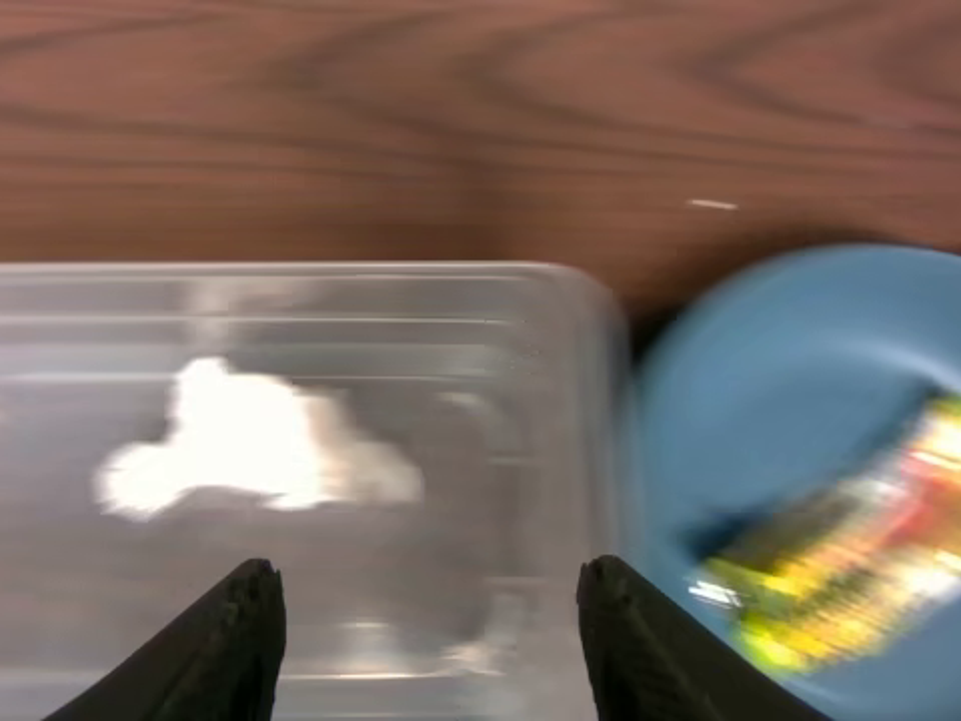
camera-to-plate @ 801,361 distance	267 millimeters.
the plate @ 801,361 left or right of hand	Right.
